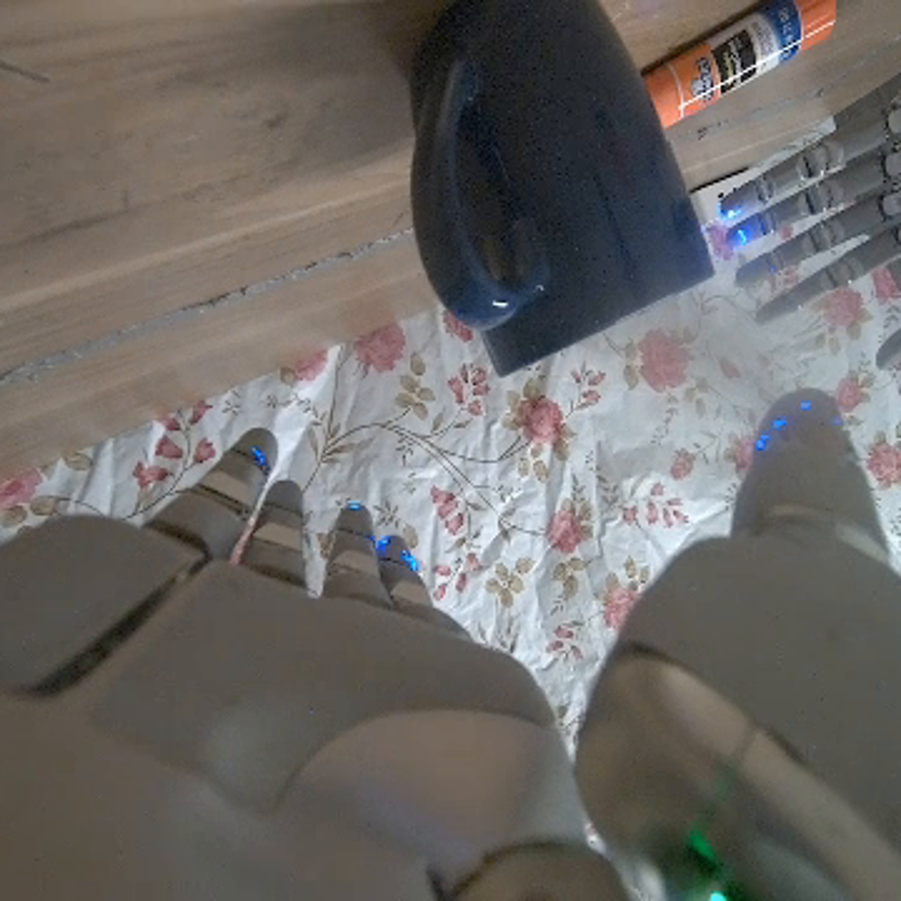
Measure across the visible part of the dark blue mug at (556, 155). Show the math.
Real span ≈ 7.7 cm
Edge pixels: (413, 216), (653, 115)
Span in the image = sqrt((653 - 413)^2 + (216 - 115)^2) = 260 px
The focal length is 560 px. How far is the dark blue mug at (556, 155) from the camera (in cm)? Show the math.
Distance = focal length * real span / span in the image = 560 * 7.7 / 260 = 16.6 cm
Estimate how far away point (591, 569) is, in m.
0.679
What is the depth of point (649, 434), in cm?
71.4
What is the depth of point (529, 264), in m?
0.163
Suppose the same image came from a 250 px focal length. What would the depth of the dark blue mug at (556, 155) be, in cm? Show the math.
Distance = focal length * real span / span in the image = 250 * 7.7 / 260 = 7.4 cm
